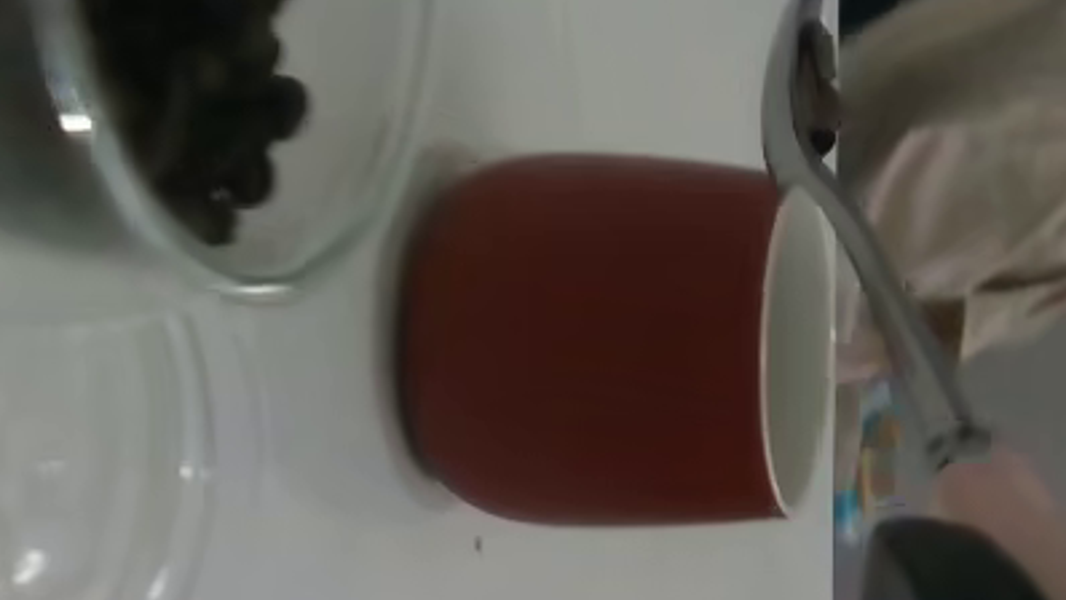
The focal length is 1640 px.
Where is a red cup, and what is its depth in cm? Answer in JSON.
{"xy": [614, 344], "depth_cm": 35.4}
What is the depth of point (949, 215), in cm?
106.0
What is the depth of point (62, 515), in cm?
27.9
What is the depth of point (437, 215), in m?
0.394
